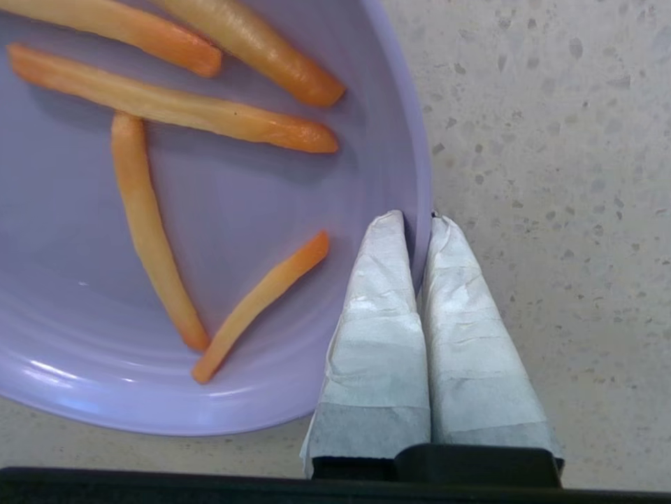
In camera coordinates, the point at column 272, row 205 has a depth of 15.9 centimeters.
Ranking the point at column 162, row 79 and the point at column 159, row 286 by depth, the farther comes out as the point at column 159, row 286.
Between the point at column 4, row 118 and the point at column 575, row 157, the one that comes first in depth is the point at column 575, row 157.
From where the picture was taken, the point at column 574, row 358 is about 16.3 centimeters away.
